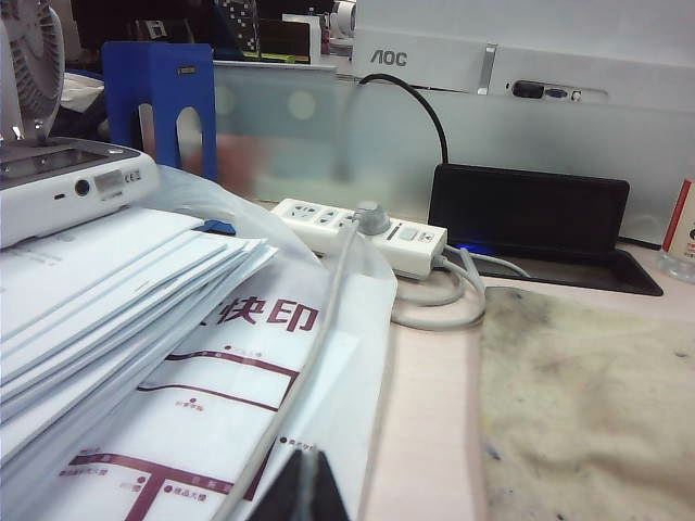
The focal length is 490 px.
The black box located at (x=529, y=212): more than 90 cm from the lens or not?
No.

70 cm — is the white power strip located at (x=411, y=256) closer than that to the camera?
Yes.

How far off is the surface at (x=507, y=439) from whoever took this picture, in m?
About 0.313 m.

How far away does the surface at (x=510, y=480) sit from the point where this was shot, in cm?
About 28.6 cm.

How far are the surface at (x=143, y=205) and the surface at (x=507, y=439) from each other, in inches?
About 14.5 in.

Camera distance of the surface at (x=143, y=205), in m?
About 0.461 m.

